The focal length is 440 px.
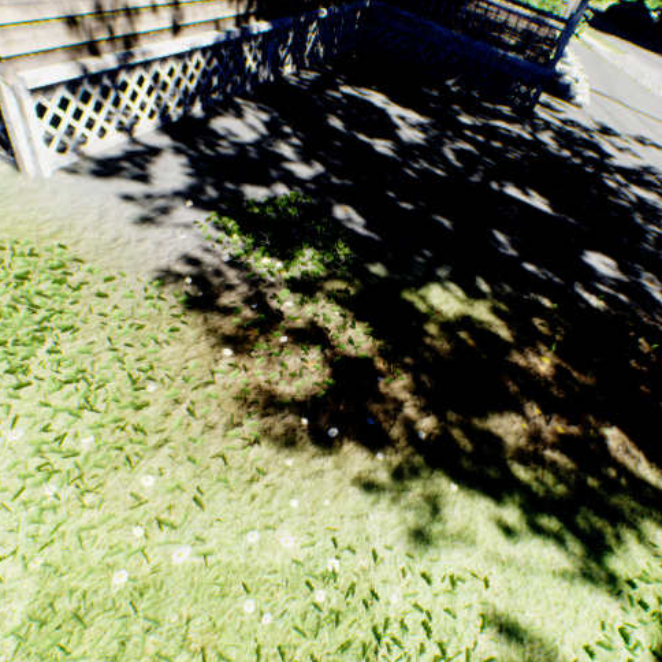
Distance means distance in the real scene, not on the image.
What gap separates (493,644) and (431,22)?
12.8m

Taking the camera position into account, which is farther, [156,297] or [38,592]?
[156,297]

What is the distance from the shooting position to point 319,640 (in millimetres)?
2632

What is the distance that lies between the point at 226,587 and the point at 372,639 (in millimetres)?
948

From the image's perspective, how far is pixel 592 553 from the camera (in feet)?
11.0

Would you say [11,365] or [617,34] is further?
[617,34]

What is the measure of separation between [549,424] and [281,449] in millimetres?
2640

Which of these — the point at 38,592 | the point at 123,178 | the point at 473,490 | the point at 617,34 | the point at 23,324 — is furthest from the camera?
the point at 617,34

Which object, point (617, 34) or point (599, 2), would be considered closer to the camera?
point (617, 34)

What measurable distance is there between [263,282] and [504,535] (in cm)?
326

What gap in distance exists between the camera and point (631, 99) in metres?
16.1

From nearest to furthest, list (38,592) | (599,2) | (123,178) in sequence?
(38,592) < (123,178) < (599,2)

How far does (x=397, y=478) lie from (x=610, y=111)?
15894 millimetres

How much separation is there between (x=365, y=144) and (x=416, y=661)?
7379 mm

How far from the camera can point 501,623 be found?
9.46 ft

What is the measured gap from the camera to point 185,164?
236 inches

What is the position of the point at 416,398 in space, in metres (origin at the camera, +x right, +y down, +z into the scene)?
(0.81, 0.64, 4.06)

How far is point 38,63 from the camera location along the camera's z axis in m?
4.52

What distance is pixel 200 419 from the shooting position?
11.4 feet

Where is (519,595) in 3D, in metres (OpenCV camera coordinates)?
(1.35, 1.89, 3.03)

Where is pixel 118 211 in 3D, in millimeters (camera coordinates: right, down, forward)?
(-2344, -1323, 5019)

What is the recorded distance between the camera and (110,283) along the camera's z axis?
4.26m

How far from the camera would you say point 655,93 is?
18.1 m
